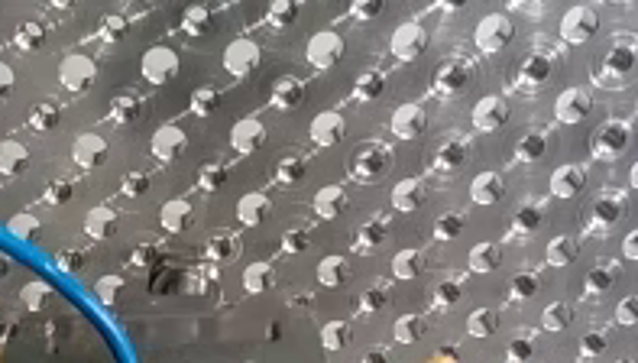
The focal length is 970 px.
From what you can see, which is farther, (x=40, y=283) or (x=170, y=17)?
(x=40, y=283)

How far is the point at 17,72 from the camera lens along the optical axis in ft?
0.75

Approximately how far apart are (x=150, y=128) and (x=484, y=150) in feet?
0.28

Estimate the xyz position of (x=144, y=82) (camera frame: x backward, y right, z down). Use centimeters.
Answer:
(-23.5, -4.2, -2.4)

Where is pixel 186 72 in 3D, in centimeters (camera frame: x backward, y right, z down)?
(-23.5, -3.2, -2.6)

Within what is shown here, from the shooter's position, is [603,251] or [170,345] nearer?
[170,345]

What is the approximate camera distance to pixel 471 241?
26.2 centimetres

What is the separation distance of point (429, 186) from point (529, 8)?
4.9 cm

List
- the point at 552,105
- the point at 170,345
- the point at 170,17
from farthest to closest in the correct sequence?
the point at 552,105 → the point at 170,17 → the point at 170,345

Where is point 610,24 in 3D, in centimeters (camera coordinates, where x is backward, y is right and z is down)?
(-24.5, 6.8, -3.7)

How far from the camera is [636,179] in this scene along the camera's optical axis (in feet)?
0.86

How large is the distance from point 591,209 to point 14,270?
0.15m

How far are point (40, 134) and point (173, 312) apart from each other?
0.392 feet

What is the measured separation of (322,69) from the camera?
23.9 centimetres

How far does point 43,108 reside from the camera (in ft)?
0.77

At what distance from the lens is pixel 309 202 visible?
252 millimetres

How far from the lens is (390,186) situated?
0.25m

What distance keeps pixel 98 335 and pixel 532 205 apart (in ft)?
0.51

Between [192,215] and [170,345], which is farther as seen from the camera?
[192,215]

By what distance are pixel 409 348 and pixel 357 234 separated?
38mm

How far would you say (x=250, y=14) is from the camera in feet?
0.76

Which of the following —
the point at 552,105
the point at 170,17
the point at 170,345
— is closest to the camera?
the point at 170,345

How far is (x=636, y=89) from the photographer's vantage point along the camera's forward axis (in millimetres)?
252
